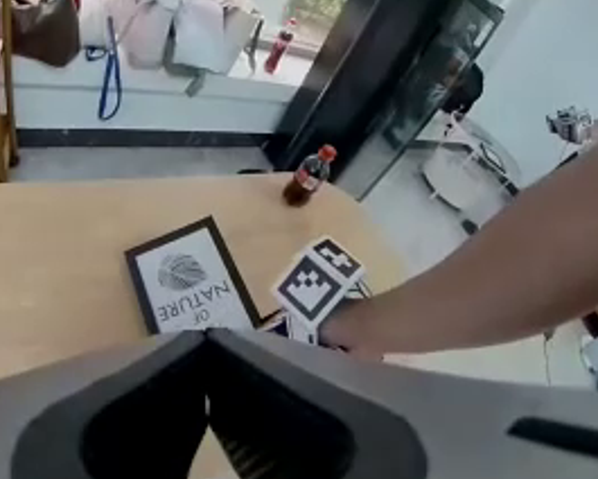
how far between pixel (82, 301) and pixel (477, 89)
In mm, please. 2472 mm
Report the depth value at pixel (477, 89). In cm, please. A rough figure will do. Its depth is about 210 cm.
